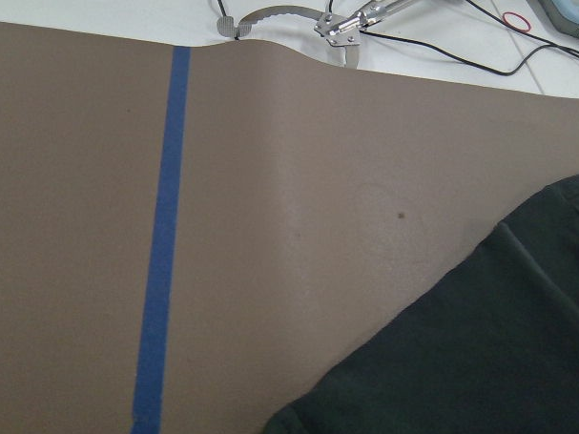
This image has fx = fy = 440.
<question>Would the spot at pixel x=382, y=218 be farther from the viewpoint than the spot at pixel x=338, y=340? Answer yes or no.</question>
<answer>yes</answer>
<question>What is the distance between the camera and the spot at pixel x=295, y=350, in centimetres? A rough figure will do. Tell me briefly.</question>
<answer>Looks like 19cm.</answer>
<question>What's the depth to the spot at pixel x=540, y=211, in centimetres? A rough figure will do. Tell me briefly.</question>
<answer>Approximately 25cm.</answer>
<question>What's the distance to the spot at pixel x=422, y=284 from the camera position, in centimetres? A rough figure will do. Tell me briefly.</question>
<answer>About 22cm.</answer>
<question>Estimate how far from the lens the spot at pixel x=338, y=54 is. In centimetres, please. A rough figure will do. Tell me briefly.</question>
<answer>It's 48cm away.</answer>
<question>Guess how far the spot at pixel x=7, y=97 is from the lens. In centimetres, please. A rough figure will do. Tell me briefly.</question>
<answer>Looks like 22cm.</answer>
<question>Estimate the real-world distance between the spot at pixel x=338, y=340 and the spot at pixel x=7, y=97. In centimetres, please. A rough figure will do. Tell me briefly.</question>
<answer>Close to 20cm.</answer>
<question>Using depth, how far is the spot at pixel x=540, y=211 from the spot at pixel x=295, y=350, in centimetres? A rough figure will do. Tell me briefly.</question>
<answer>roughly 17cm</answer>
